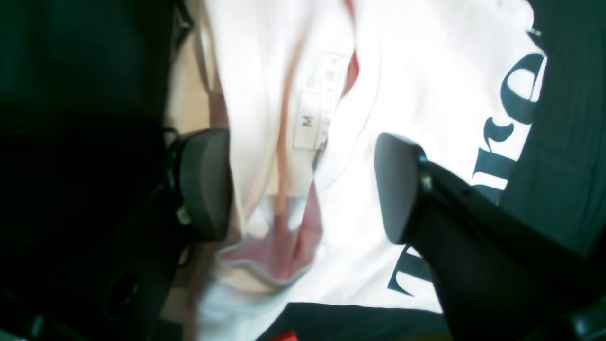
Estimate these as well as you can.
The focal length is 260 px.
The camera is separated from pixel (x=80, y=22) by 112 mm.
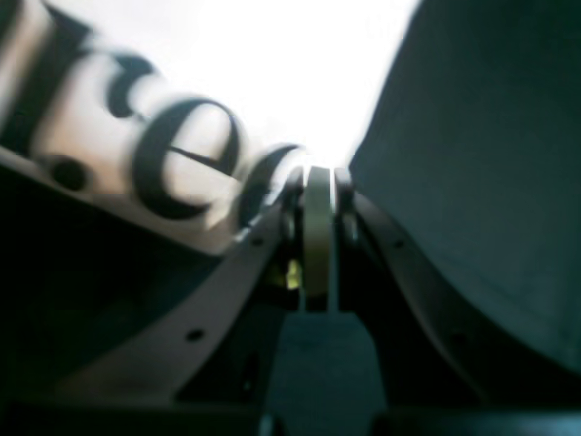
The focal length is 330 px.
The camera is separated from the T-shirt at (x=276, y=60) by 162 mm.
